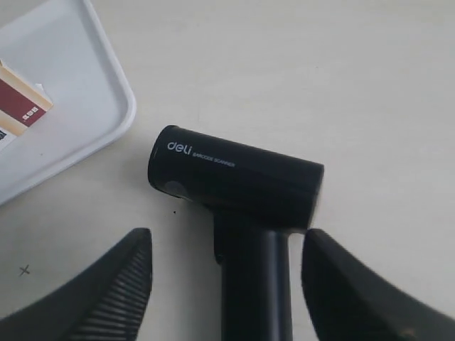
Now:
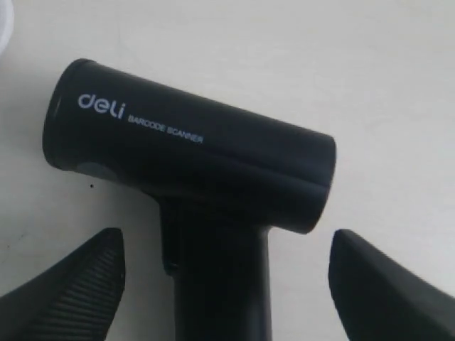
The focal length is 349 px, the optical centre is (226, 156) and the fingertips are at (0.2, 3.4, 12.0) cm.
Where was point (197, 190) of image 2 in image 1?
[231, 198]
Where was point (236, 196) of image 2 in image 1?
[255, 202]
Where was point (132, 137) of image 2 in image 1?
[194, 165]
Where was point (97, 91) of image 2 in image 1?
[177, 140]
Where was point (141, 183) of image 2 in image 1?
[199, 195]
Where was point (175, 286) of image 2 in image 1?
[222, 273]
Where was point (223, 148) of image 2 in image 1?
[246, 170]
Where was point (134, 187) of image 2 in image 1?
[195, 198]
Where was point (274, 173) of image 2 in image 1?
[278, 185]
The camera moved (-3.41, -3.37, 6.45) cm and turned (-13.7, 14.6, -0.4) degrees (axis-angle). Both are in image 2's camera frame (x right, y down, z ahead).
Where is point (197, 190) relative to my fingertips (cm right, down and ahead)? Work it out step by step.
Match in image 1: (231, 198)
Lens distortion: small
Corrected for the turn = (231, 198) rotated by (13.7, -14.6, 0.4) degrees = (140, 113)
Disparity in y = 113 - 190 = -77 px
Pixels from centre = 113 - 156 = -43 px
Depth = (focal length * move down - pixels from centre * move ahead) / disparity = (349 * (-3.37) - (-43) * 6.45) / (-77) = (-1176.13 - (-277.35)) / (-77) = -898.78 / (-77) = 11.7 cm
Right of the camera = (x - centre x) * depth / focal length = (197 - 226) * 11.7 / 349 = -1.0 cm
Down from the camera = (y - centre y) * depth / focal length = (190 - 156) * 11.7 / 349 = 1.1 cm
From the fingertips = (right, down, depth) - fingertips = (-1.0, 1.1, 11.7) - (0.2, 3.4, 12.0) = (-1.2, -2.3, -0.3) cm
Is that point where the fingertips would close? no
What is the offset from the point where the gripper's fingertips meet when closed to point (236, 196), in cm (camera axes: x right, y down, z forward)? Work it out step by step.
Match in image 1: (255, 202)
Lens distortion: small
Corrected for the turn = (255, 202) rotated by (13.7, -14.6, 0.4) degrees = (165, 118)
Disparity in y = 118 - 196 = -78 px
Pixels from centre = 118 - 156 = -38 px
Depth = (focal length * move down - pixels from centre * move ahead) / disparity = (349 * (-3.37) - (-38) * 6.45) / (-78) = (-1176.13 - (-245.1)) / (-78) = -931.03 / (-78) = 11.9 cm
Right of the camera = (x - centre x) * depth / focal length = (236 - 226) * 11.9 / 349 = 0.3 cm
Down from the camera = (y - centre y) * depth / focal length = (196 - 156) * 11.9 / 349 = 1.4 cm
From the fingertips = (right, down, depth) - fingertips = (0.3, 1.4, 11.9) - (0.2, 3.4, 12.0) = (0.1, -2.0, -0.1) cm
Is that point where the fingertips would close? no
